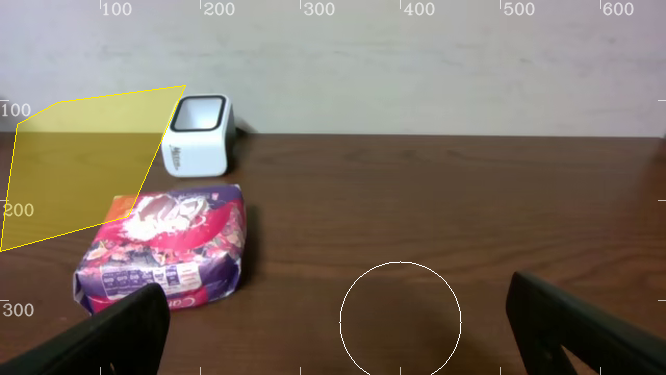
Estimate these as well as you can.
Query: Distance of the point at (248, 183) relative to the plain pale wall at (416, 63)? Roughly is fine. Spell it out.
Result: Thirty-three centimetres
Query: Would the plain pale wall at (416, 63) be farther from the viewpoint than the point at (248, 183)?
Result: Yes
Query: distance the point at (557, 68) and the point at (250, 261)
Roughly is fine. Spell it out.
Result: Fifty-five centimetres
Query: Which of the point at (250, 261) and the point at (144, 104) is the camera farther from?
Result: The point at (144, 104)
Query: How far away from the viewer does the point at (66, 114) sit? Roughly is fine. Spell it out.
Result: Sixty-one centimetres
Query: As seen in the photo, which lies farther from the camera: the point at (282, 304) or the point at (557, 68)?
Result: The point at (557, 68)
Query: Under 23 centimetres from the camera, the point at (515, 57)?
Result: No
